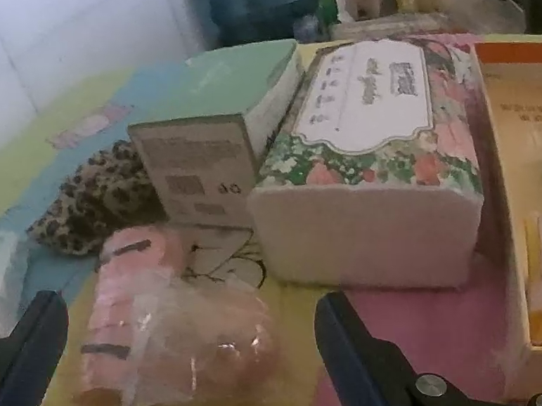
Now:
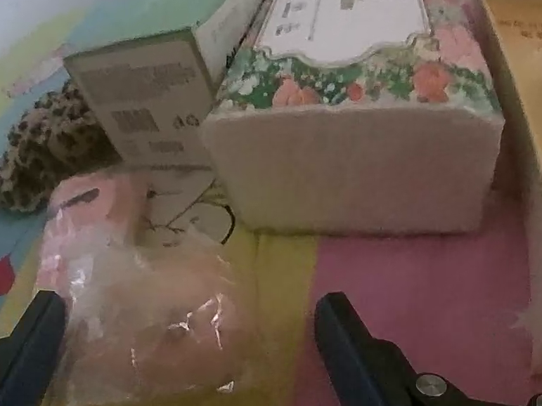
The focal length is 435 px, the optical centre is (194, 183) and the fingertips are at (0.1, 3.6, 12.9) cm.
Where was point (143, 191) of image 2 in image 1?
[188, 245]
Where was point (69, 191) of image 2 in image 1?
[122, 240]
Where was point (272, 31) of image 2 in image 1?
[306, 120]
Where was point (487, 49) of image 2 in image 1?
[482, 137]
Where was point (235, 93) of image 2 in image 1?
[276, 171]
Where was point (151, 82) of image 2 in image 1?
[203, 154]
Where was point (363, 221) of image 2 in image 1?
[371, 277]
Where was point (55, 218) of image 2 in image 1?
[109, 263]
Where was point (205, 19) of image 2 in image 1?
[253, 106]
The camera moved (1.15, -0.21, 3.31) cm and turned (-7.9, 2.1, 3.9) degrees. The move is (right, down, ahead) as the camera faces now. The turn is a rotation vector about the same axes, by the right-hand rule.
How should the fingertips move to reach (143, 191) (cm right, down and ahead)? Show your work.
Same point in image 1: (188, 245)
Lens distortion: small
Without the rotation = (188, 245) rotated by (7.9, -2.1, -3.9) degrees = (174, 185)
Disparity in x = 174 - 143 = 31 px
Pixels from centre = 174 - 194 = -20 px
Depth = (focal length × move right - pixels from centre × move ahead) / disparity = (435 × 1.15 - (-20) × 3.31) / 31 = (500.25 - (-66.2)) / 31 = 566.45 / 31 = 18.3 cm
Right of the camera = (x - centre x) × depth / focal length = (143 - 194) × 18.3 / 435 = -2.1 cm
Down from the camera = (y - centre y) × depth / focal length = (191 - 183) × 18.3 / 435 = 0.3 cm
From the fingertips = (right, down, depth) - fingertips = (-2.1, 0.3, 18.3) - (0.1, 3.6, 12.9) = (-2.2, -3.3, 5.4) cm
Between the fingers? no
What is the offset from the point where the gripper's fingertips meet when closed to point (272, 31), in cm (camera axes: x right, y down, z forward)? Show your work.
Same point in image 1: (306, 120)
Lens distortion: too large to triangulate
Depth ≈ 13.6 cm
Right of the camera ≈ 2.6 cm
Down from the camera ≈ -5.0 cm
From the fingertips = (right, down, depth) - fingertips = (2.6, -5.0, 13.6) - (0.1, 3.6, 12.9) = (2.5, -8.6, 0.7) cm
Between the fingers? no
